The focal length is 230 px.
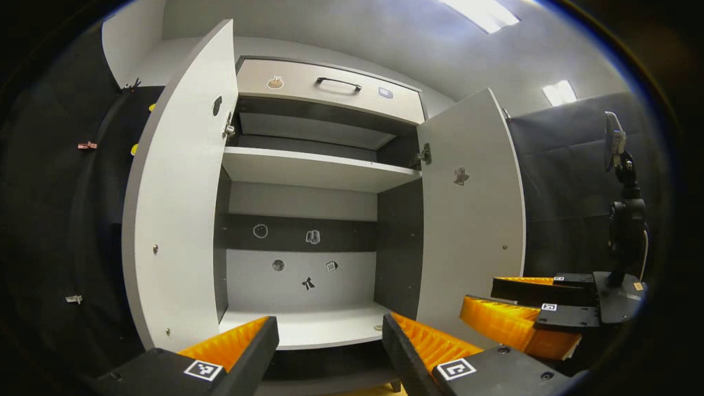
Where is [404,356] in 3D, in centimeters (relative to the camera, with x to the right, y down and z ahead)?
(3.1, 9.3, 8.6)

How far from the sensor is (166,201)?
0.524 feet

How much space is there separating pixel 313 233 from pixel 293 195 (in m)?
0.145

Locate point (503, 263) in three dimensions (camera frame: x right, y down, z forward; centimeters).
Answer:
(25.3, 11.4, 29.0)

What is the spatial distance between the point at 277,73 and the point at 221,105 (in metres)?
0.233

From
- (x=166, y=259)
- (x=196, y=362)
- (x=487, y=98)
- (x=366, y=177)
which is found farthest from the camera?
(x=366, y=177)

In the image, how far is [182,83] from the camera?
0.141m

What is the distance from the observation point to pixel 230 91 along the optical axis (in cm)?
33.0

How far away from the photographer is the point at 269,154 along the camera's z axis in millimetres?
420

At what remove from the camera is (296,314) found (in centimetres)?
53.5

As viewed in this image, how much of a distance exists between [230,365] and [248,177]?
56.7 cm

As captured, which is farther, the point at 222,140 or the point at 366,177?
the point at 366,177

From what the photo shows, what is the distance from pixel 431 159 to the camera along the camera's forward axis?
0.502m

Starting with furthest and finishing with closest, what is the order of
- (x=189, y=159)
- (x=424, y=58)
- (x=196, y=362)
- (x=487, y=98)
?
(x=424, y=58) → (x=487, y=98) → (x=189, y=159) → (x=196, y=362)

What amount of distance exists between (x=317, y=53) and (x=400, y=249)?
2253mm

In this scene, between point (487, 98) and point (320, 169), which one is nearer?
point (487, 98)

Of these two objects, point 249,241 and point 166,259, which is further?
point 249,241

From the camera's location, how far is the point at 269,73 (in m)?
0.438

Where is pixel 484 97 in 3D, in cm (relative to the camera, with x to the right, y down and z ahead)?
(26.9, -23.2, 34.5)

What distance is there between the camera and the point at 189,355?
0.060 m

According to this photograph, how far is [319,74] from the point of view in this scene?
48.8 centimetres

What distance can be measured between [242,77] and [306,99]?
173mm

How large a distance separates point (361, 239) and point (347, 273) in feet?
0.447
